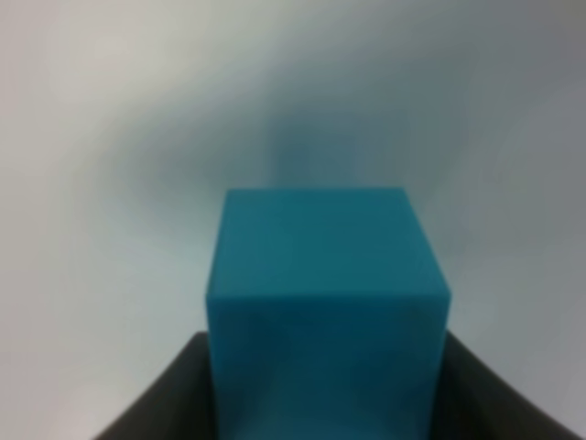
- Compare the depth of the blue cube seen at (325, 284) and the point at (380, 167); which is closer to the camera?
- The blue cube seen at (325, 284)
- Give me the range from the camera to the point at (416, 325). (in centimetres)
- 10.2 cm
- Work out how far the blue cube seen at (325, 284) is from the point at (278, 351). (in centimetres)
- 1.5 cm
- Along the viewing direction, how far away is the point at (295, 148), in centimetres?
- 13.5 cm
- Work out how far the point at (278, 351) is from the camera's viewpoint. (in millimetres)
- 102 mm
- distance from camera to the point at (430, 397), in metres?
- 0.109 m
